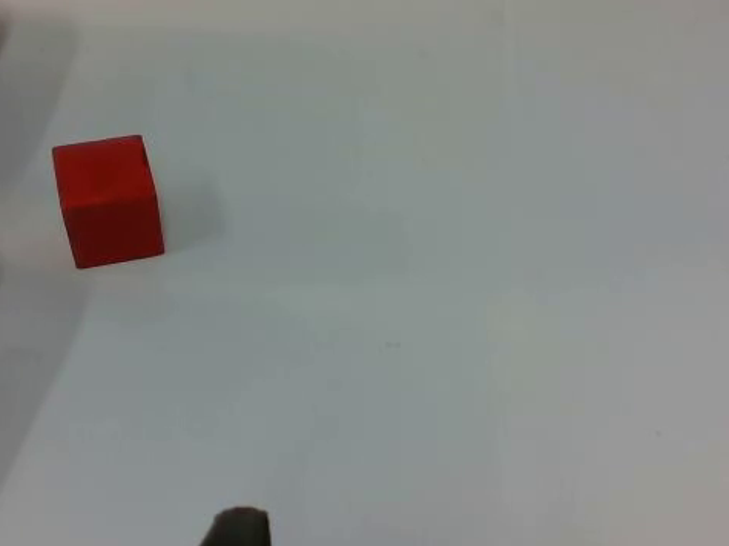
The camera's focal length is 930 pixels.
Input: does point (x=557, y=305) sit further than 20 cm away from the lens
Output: yes
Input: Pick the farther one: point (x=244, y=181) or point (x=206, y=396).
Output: point (x=244, y=181)
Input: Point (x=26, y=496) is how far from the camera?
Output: 41.4 cm
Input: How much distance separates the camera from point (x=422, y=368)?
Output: 47.6 cm
